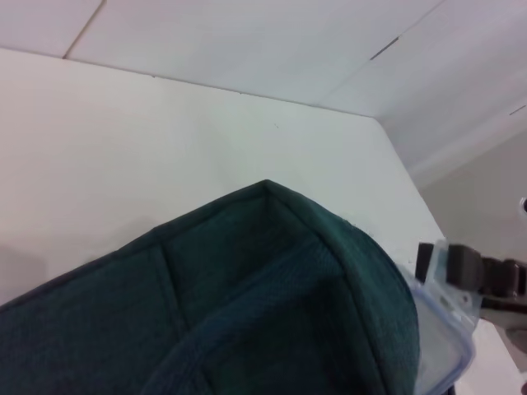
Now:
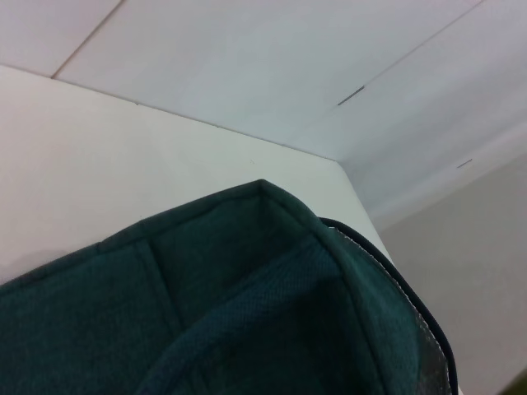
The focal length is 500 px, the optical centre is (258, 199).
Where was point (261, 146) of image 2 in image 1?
[289, 108]
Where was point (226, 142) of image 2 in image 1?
[251, 108]
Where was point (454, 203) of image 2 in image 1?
[507, 151]
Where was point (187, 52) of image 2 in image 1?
[199, 19]
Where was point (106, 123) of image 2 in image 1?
[122, 100]
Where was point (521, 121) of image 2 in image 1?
out of view
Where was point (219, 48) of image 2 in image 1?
[233, 12]
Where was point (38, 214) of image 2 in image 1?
[53, 200]
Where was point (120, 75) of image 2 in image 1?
[132, 49]
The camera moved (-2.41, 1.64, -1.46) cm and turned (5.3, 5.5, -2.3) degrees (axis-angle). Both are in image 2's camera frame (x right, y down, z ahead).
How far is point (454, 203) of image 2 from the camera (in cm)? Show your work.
In image 1: (507, 151)
Lens distortion: small
Corrected for the turn = (507, 151) rotated by (-5.3, -5.5, 2.3) degrees = (450, 207)
Shift in x = 450 - 454 = -4 px, too small to triangulate
Depth by eye ≈ 169.8 cm
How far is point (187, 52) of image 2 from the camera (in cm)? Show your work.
In image 1: (199, 19)
Lens distortion: small
Corrected for the turn = (199, 19) rotated by (-5.3, -5.5, 2.3) degrees = (158, 64)
Shift in x = 158 - 187 = -29 px
Pixels from centre = 158 - 258 = -100 px
Depth = (focal length * move right - pixels from centre * move ahead) / shift = (500 * (-2.41) - (-100) * (-1.46)) / (-29) = (-1205 - 146) / (-29) = -1351 / (-29) = 46.6 cm
